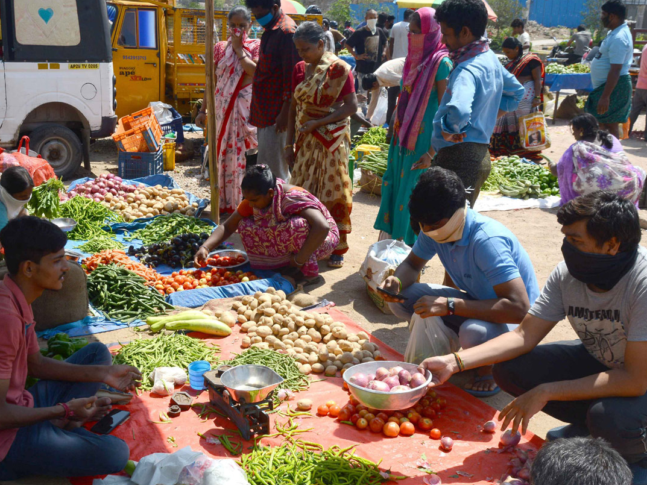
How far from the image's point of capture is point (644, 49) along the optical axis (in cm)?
1122

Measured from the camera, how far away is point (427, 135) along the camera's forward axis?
191 inches

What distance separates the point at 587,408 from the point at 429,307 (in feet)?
2.96

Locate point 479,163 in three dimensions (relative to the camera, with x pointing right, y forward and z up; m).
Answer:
(1.09, 4.38, 0.55)

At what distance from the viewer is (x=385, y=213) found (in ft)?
17.4

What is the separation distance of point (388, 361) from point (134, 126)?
19.8 ft

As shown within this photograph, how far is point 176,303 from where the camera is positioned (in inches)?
183

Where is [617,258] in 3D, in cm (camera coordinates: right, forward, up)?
(122, 260, -7)

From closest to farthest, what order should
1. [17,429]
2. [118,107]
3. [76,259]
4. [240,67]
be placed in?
[17,429] → [76,259] → [240,67] → [118,107]

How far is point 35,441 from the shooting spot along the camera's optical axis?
2.53 metres

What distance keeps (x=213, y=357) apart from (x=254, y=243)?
1379mm

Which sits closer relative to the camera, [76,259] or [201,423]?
[201,423]

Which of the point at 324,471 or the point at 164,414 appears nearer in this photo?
the point at 324,471

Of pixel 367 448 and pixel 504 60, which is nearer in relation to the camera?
pixel 367 448

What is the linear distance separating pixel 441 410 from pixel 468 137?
6.29 feet

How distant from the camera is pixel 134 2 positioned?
33.5 ft

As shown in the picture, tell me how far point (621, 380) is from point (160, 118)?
8441 mm

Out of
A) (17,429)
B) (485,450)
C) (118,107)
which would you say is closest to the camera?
(17,429)

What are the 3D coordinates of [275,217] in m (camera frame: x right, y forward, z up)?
(-0.37, 4.92, 0.19)

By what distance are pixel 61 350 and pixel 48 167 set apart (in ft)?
10.6

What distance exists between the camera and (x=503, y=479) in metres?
2.71

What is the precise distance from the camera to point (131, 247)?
575 cm

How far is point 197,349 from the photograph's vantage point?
3946mm
